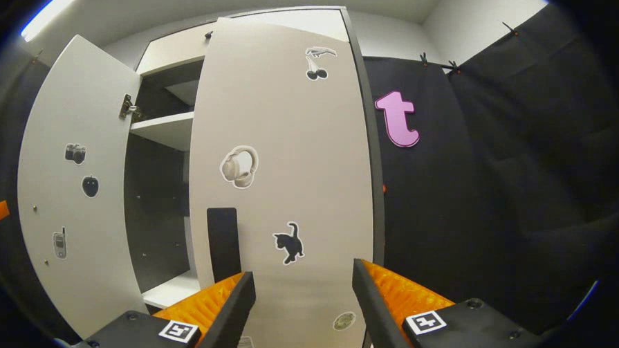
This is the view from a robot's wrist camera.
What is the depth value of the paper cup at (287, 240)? This image doesn't seem to have a paper cup in it.
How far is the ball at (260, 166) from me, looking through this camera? This image doesn't seem to have a ball in it.
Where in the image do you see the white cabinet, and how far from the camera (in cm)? (163, 129), 40.7 cm
